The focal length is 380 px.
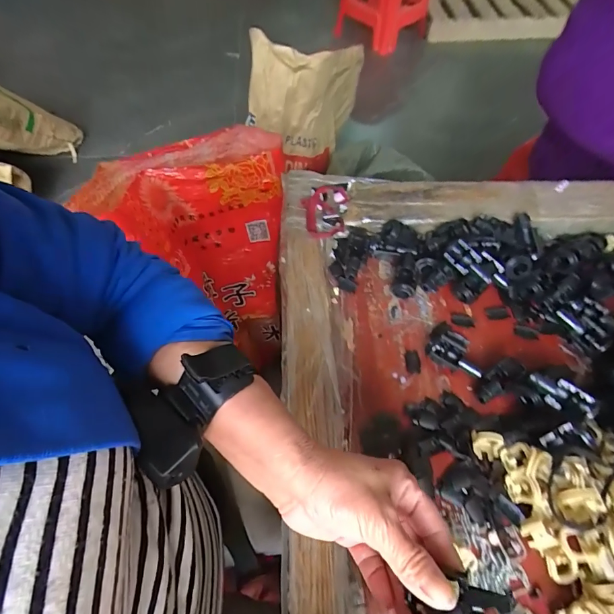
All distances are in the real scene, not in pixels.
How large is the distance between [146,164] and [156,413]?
55.8 centimetres

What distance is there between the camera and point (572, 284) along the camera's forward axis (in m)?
0.412

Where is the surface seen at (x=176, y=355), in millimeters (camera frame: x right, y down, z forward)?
(-87, 33, 253)

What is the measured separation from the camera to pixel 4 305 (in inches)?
6.51

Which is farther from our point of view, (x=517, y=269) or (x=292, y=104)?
(x=292, y=104)

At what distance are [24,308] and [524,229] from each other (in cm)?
45.6

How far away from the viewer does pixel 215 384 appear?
238 mm

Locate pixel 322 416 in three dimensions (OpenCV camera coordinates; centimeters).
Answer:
(1.3, 9.6, 33.3)

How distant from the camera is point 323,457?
0.743ft

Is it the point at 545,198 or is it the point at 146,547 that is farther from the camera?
the point at 545,198

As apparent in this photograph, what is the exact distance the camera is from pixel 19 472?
14.2 cm

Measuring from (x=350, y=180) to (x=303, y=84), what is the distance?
0.483m

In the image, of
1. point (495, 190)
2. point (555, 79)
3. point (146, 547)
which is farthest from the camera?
point (555, 79)

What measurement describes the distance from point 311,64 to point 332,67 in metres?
0.053

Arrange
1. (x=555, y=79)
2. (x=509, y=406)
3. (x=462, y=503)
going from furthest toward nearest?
(x=555, y=79) > (x=509, y=406) > (x=462, y=503)

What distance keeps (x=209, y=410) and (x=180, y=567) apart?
130mm

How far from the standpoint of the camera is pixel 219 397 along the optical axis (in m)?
0.239

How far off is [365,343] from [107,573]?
0.930 feet

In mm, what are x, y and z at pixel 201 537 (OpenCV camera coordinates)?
(-86, 188, 310)

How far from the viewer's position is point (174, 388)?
0.253 m

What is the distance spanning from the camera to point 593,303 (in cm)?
39.2

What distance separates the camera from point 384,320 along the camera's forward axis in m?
0.404

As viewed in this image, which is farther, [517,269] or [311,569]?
[517,269]
